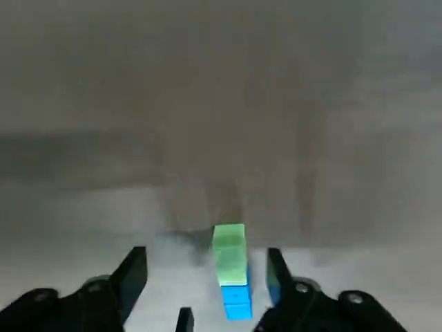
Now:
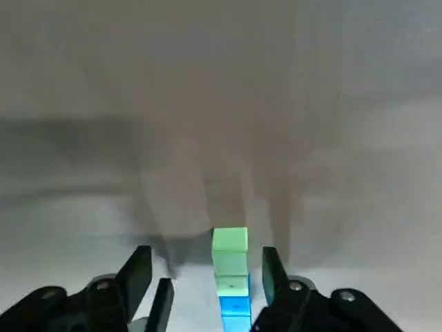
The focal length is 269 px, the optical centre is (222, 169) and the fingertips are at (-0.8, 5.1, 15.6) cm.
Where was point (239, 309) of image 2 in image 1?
[239, 297]
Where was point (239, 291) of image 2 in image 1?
[238, 281]
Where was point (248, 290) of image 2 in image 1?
[247, 280]
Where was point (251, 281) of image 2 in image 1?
[250, 272]
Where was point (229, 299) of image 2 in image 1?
[229, 289]
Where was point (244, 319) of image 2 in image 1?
[244, 306]
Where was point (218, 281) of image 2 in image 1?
[219, 270]
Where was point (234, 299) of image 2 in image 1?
[234, 288]
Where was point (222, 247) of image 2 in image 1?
[221, 241]
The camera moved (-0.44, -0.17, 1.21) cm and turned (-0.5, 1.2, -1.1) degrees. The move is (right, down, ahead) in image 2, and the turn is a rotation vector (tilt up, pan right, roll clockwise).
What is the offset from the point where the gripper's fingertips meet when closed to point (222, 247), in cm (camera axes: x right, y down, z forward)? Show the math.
In image 1: (221, 241)
Lens distortion: small
Corrected for the turn = (221, 241) rotated by (0.5, -1.2, 1.1) degrees = (214, 238)
Shift in y = 238 - 247 = -9 px, too small to triangulate
Estimated depth ≈ 14.4 cm
Right of the camera = (x - centre x) × depth / focal length = (222 - 222) × 14.4 / 269 = 0.0 cm
Down from the camera = (y - centre y) × depth / focal length = (247 - 169) × 14.4 / 269 = 4.2 cm
From the fingertips = (right, down, depth) - fingertips = (0.0, 4.2, 14.4) - (-0.8, 5.1, 15.6) = (0.8, -0.9, -1.2) cm
Would closing now pinch that exact spot? maybe
